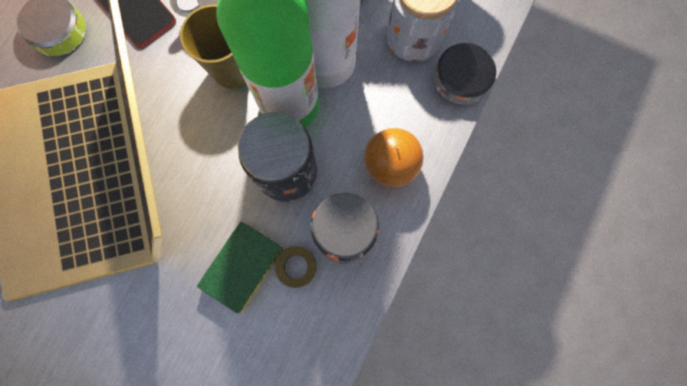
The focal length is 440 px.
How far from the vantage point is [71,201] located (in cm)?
60.7

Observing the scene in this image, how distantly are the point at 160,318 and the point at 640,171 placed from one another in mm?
1354

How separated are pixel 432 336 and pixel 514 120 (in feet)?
2.247

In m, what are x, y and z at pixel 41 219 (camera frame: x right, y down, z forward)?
(-0.415, 0.036, 0.603)

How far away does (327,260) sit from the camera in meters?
0.608

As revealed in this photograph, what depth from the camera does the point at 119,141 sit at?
623 millimetres

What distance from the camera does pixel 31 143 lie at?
0.623 metres

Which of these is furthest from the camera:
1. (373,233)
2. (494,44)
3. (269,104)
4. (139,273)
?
(494,44)

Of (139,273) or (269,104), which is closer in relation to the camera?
(269,104)

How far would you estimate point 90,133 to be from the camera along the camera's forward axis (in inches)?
24.61

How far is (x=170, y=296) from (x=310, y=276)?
19.5 centimetres

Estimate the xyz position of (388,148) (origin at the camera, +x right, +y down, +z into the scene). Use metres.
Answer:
(0.058, -0.057, 0.562)

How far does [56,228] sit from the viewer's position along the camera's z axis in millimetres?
599

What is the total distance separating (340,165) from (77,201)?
0.368m

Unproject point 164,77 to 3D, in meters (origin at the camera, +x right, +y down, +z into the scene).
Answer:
(-0.268, -0.173, 0.656)

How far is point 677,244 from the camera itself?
126.1 centimetres

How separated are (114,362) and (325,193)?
360 millimetres

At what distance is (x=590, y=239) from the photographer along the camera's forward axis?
1261mm

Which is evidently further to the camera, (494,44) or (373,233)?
(494,44)

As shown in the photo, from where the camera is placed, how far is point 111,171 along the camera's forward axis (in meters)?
0.615

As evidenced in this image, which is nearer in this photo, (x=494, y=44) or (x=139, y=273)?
(x=139, y=273)

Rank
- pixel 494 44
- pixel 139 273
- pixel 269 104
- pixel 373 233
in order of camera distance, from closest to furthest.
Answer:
pixel 373 233 < pixel 269 104 < pixel 139 273 < pixel 494 44

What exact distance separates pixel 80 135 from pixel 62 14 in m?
0.180
